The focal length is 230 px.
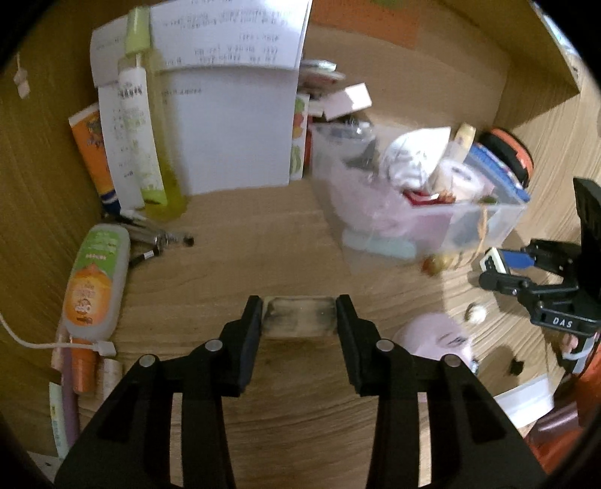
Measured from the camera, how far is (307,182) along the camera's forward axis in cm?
28.6

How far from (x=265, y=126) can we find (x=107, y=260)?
0.198m

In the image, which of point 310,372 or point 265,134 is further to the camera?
point 265,134

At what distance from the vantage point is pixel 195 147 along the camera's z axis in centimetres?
21.2

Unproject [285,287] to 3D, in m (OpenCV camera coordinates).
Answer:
(-0.012, 0.035, 0.179)

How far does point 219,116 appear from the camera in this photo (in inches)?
7.73

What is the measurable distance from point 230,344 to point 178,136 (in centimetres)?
21.4

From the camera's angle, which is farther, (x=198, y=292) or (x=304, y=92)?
(x=304, y=92)

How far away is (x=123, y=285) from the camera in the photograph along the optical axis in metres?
0.150

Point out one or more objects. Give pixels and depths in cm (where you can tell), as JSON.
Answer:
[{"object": "wooden desk", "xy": [286, 414], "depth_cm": 11.4}, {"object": "cable", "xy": [35, 345]}]

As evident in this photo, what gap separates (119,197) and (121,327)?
15.0 centimetres

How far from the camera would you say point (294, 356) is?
5.59 inches

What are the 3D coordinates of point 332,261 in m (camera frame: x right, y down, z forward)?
(0.028, 0.016, 0.201)

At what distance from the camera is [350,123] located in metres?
0.282

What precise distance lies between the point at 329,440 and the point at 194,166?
0.275 m

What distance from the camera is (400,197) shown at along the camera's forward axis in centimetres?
21.8

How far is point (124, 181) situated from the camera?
19.0cm

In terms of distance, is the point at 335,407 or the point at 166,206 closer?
the point at 335,407
